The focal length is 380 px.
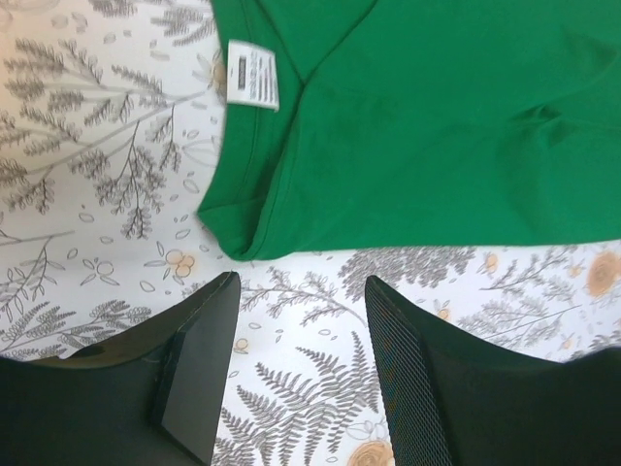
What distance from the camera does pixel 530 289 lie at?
33.6 cm

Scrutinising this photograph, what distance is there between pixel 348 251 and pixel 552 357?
0.860ft

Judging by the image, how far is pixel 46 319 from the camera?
202 mm

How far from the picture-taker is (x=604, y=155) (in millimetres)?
327

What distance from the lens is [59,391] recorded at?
0.047m

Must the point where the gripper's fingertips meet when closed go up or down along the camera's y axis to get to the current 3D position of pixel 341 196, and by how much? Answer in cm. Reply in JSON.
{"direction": "up", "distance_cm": 4.2}

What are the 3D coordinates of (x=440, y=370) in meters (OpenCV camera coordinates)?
(0.024, 0.024, 0.067)

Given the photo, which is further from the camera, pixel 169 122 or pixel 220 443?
pixel 220 443

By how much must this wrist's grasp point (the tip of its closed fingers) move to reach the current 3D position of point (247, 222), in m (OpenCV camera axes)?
(-0.030, -0.026, 0.068)

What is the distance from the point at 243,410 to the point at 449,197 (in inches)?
8.10

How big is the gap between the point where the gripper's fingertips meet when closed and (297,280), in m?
0.102

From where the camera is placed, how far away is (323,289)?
260 millimetres

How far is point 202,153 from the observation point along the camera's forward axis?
214 mm

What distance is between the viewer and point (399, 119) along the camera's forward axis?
234 mm

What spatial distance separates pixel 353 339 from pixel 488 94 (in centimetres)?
19.3

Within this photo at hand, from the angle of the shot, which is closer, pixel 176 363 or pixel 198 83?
pixel 176 363

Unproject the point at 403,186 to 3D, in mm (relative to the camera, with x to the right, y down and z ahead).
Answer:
(66, -33, 251)

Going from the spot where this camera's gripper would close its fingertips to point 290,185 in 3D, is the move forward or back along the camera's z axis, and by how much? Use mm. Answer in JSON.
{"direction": "forward", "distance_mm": 61}

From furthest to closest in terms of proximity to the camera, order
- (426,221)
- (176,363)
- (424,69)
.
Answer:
(426,221) > (424,69) > (176,363)

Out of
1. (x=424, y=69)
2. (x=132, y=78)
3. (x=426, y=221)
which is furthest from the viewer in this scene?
(x=426, y=221)

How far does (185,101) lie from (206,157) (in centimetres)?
3.2

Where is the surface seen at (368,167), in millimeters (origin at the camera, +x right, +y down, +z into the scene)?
(40, -42, 234)

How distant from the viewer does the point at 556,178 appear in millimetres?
309

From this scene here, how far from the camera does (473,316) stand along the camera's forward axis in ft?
1.039

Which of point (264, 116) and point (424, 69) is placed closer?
point (264, 116)

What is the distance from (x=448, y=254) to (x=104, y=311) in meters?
0.240

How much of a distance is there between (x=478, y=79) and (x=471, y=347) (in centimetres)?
23.1
